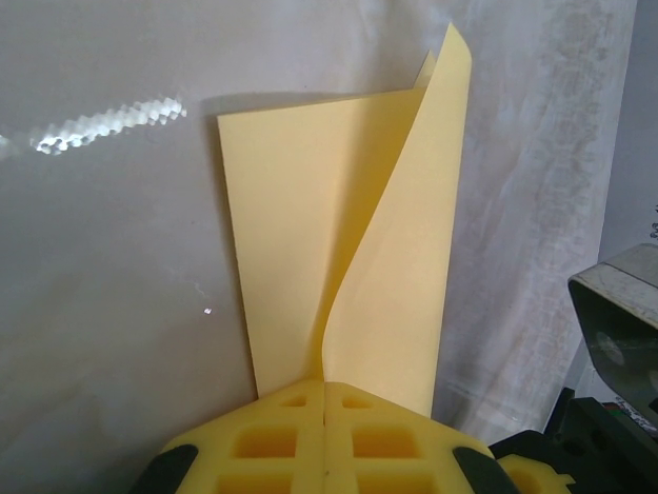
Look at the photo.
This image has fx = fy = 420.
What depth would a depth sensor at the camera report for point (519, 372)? 26.0 centimeters
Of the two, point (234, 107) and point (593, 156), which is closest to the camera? point (234, 107)
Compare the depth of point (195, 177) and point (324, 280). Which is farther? point (324, 280)
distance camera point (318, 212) 8.4 centimeters
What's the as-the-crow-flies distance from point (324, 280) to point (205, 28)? 5.2 centimeters
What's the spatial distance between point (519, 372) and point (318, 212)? 23.0 centimeters
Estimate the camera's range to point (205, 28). 6.0 centimeters
